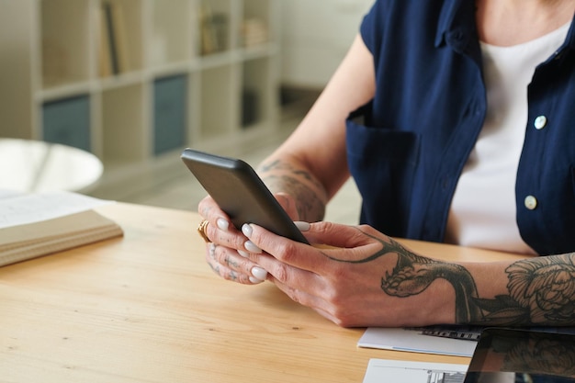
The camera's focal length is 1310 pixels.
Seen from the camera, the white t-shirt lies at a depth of 1.39 m.
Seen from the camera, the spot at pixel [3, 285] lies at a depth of 1.21 m.
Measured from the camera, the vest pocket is 1.48 m away.
